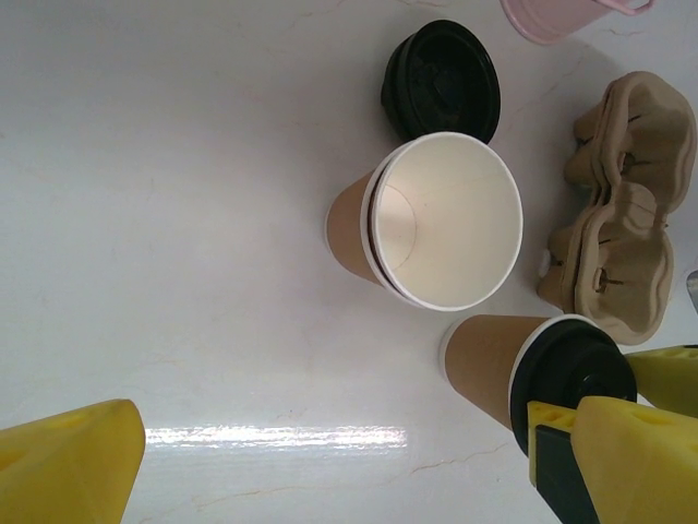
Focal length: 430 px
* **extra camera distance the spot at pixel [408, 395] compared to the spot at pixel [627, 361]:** 7 cm
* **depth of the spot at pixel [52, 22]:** 23 cm
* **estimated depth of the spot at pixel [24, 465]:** 7 cm
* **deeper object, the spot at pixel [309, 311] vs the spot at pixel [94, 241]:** The spot at pixel [309, 311]
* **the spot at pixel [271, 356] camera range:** 28 cm
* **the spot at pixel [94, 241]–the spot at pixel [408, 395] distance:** 23 cm
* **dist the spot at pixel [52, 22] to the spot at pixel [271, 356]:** 23 cm
